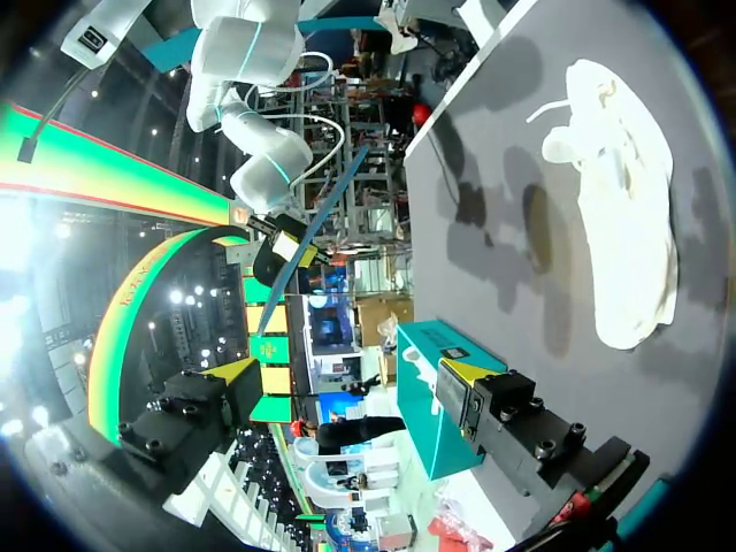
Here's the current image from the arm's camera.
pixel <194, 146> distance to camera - 4.56 meters
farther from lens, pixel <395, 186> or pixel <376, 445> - Pixel <376, 445>
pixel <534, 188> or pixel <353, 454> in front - Pixel <534, 188>
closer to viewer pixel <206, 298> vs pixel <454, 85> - Pixel <454, 85>
